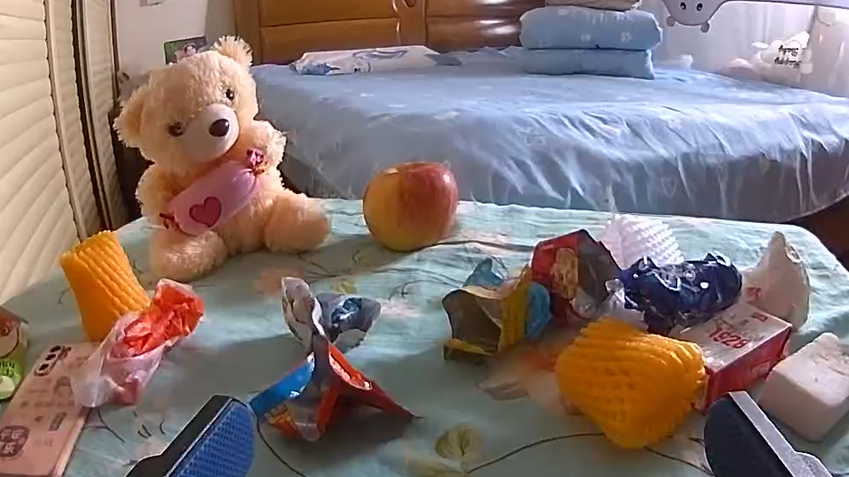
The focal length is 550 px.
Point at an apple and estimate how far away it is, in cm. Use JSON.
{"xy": [411, 200], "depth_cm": 49.7}
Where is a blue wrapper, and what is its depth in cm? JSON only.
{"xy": [690, 292], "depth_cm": 31.6}
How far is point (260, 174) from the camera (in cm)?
48.6
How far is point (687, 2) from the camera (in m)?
2.225
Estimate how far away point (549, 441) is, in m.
0.282
